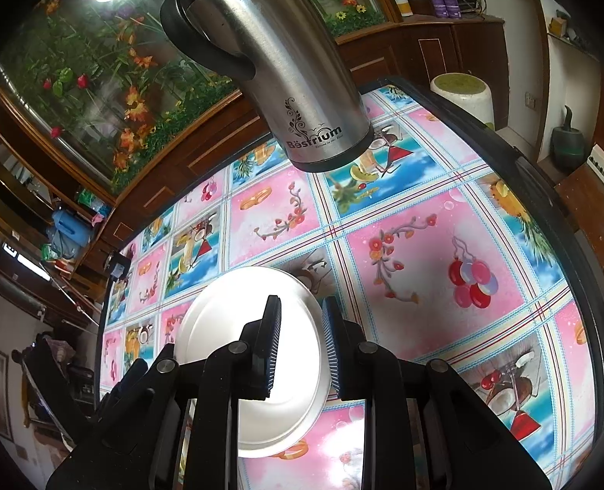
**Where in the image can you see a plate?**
(225, 323)

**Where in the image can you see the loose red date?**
No loose red date in view, so I can't say.

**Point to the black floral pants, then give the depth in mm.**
I don't see the black floral pants anywhere in the frame.

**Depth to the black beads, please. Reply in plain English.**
I don't see the black beads anywhere in the frame.

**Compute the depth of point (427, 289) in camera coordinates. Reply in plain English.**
Looking through the camera, point (427, 289) is about 166 millimeters away.

